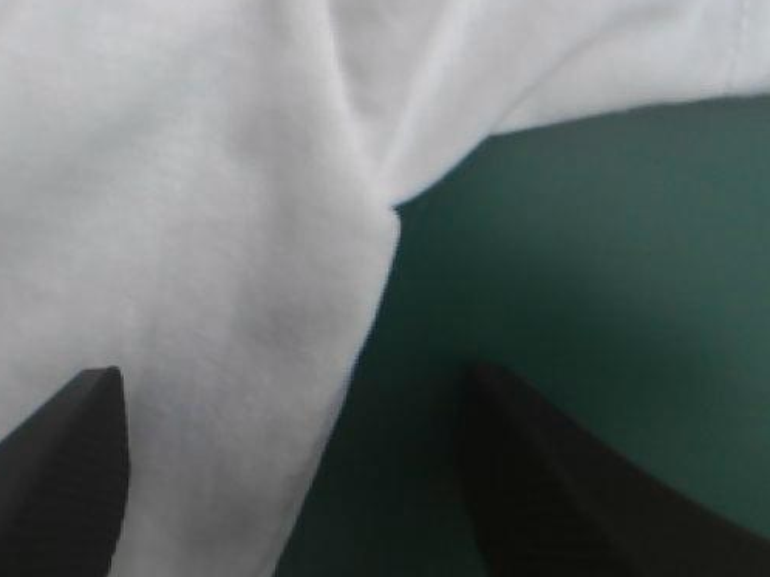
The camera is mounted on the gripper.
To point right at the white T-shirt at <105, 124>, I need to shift 29 millimetres to the left and 44 millimetres up.
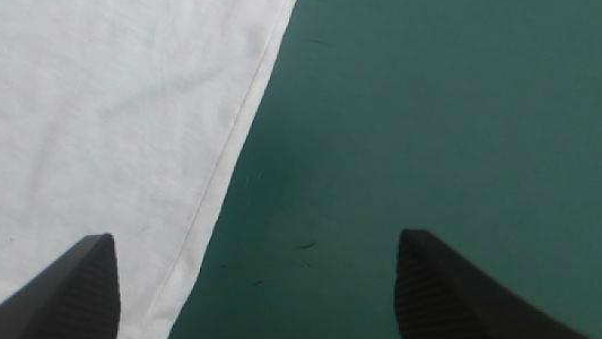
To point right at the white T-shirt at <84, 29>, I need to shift 82 millimetres to the left and 19 millimetres up.
